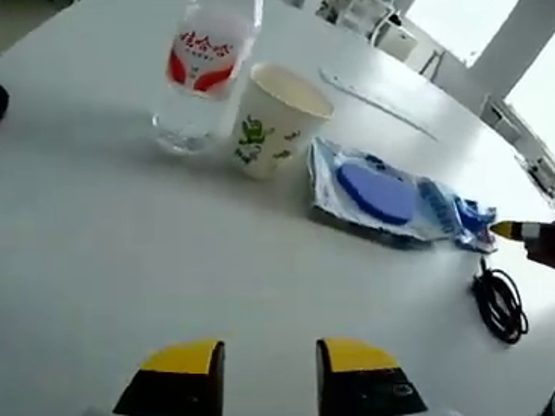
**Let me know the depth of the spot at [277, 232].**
24.5 centimeters.

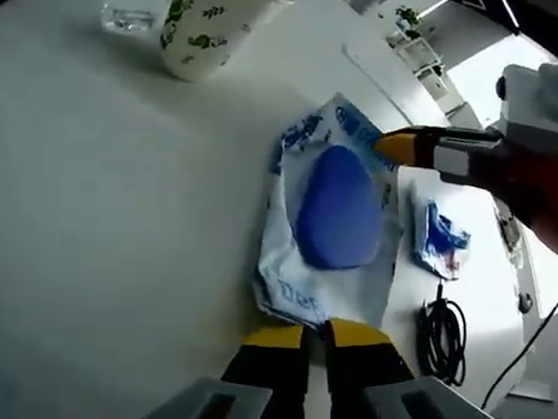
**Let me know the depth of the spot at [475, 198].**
64.8 centimeters.

